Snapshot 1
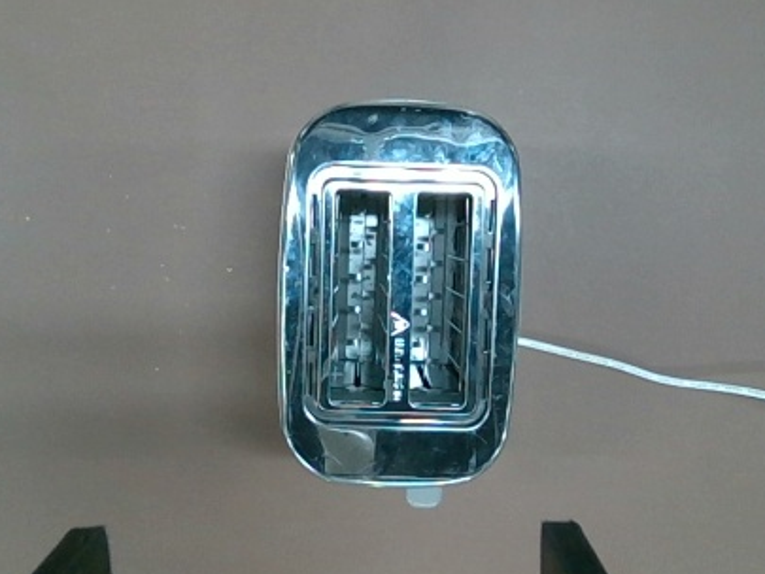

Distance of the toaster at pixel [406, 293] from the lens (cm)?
47.6
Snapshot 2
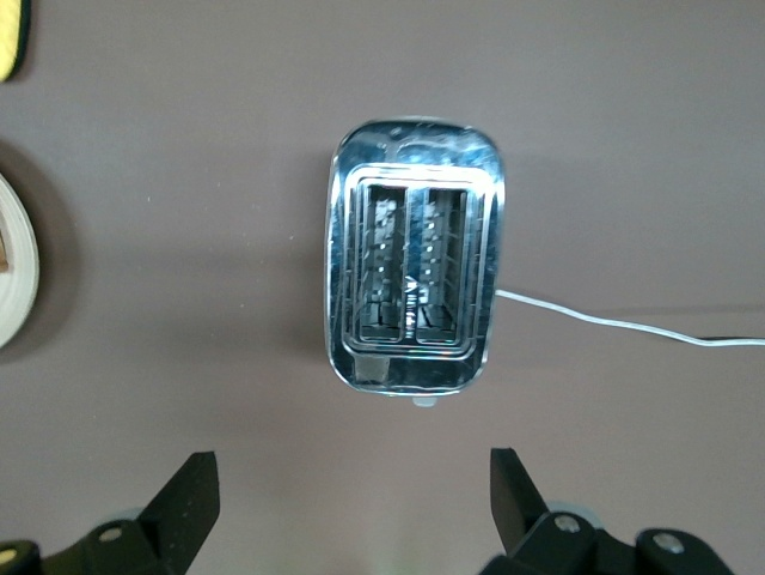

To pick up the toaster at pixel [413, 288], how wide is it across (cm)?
15.0
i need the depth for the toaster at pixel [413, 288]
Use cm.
42.5
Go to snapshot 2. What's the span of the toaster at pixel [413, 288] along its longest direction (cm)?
24.2
